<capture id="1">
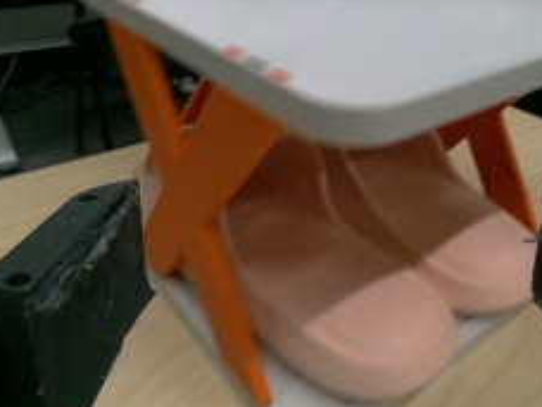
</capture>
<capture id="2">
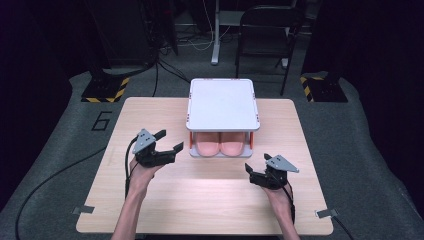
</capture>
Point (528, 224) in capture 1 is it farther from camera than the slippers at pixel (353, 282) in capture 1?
Yes.

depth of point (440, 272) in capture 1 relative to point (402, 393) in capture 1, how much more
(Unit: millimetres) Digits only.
50

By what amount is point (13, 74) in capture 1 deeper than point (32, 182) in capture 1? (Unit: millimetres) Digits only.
1582

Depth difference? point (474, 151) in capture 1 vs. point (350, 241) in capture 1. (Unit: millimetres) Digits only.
73

